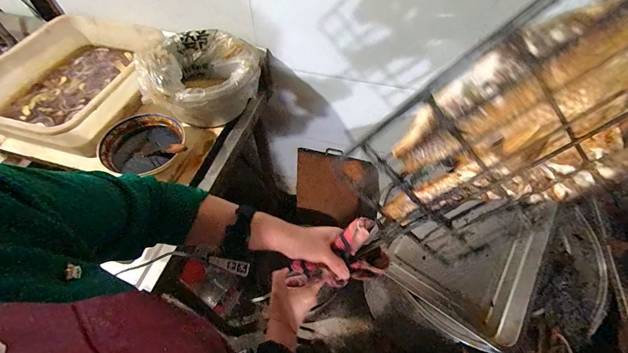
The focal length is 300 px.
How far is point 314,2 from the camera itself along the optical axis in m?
0.796

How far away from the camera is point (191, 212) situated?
42.0 cm

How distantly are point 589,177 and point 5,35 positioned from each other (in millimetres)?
1707

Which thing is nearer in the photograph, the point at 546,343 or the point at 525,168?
the point at 525,168

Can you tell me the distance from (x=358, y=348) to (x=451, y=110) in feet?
4.001

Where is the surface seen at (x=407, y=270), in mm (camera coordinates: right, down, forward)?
(216, 217, 703)

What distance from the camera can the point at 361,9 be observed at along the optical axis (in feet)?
2.536

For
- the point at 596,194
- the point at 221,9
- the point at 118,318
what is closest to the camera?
the point at 118,318

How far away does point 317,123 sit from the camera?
45.26 inches

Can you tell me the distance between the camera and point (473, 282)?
69.0cm

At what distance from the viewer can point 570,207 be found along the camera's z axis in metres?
0.760

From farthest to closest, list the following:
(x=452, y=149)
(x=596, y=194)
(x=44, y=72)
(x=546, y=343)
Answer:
(x=44, y=72) → (x=596, y=194) → (x=546, y=343) → (x=452, y=149)

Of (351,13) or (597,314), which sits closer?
(597,314)

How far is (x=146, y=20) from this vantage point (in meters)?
1.079

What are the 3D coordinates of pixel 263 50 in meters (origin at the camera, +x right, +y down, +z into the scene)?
(-0.155, -0.390, 0.939)

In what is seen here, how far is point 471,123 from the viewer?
345mm

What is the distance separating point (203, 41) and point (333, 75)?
0.395 m

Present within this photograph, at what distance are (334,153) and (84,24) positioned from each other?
917 mm

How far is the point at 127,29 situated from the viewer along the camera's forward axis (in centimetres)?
94.0

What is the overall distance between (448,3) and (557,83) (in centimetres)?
51.7

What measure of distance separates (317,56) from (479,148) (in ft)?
2.192

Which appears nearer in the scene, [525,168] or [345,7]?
[525,168]

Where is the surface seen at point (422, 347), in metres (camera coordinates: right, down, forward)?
(0.415, 0.651, 1.162)
